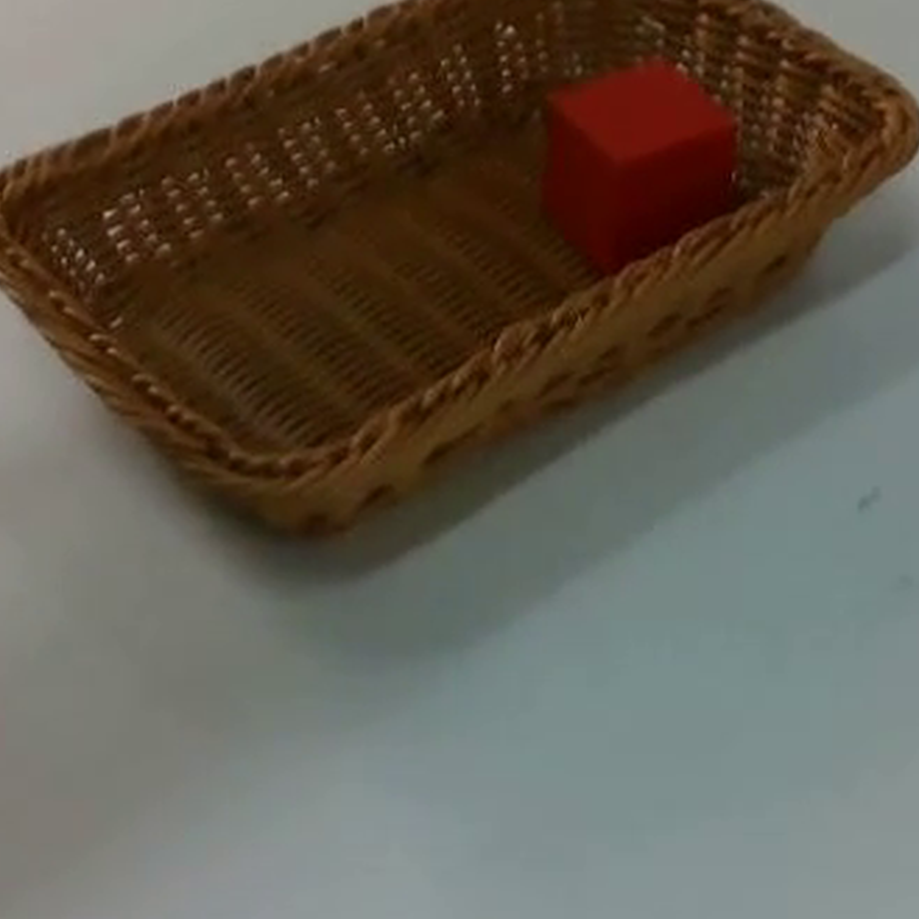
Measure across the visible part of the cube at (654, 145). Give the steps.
Real span ≈ 7.2 cm
Edges: (547, 200), (724, 111)
Span in pixels = √((724 - 547)² + (200 - 111)²) = 198 px
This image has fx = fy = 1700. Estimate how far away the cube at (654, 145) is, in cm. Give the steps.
Depth = focal length × real span / span in pixels = 1700 × 7.2 / 198 = 61.8 cm
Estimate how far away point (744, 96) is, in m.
0.641
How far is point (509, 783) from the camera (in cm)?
48.4
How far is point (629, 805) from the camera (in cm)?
47.7
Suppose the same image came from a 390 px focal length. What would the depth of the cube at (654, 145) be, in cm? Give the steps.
Depth = focal length × real span / span in pixels = 390 × 7.2 / 198 = 14.2 cm
